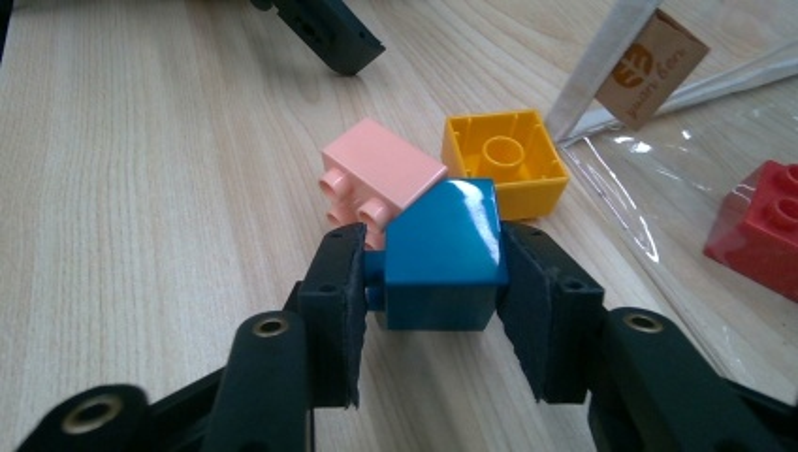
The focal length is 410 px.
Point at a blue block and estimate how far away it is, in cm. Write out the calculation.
Position in the image: (445, 257)
Endpoints: (384, 255), (503, 255)
Apparent size = 503 − 384 = 119 px
True size ≈ 2.4 cm
Distance from the camera = focal length × true size ÷ apparent size = 410 × 2.4 ÷ 119 = 8.3 cm
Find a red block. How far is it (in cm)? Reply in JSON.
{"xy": [751, 243], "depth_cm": 12.4}
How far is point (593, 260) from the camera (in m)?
0.132
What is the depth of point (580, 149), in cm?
15.8
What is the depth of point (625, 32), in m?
0.115
